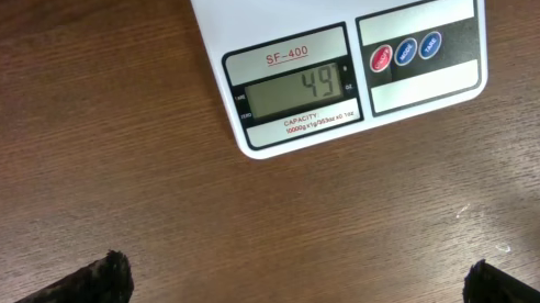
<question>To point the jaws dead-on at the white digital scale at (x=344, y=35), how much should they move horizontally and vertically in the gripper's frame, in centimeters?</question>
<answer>2.1 right, 4.5 up</answer>
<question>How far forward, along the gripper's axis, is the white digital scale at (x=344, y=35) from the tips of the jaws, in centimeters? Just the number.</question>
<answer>12.8</answer>
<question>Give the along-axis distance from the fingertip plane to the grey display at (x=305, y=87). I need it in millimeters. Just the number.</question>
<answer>122</answer>
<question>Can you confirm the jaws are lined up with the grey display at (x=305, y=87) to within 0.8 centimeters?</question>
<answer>Nope</answer>
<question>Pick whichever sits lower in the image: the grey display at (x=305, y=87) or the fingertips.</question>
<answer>The fingertips</answer>
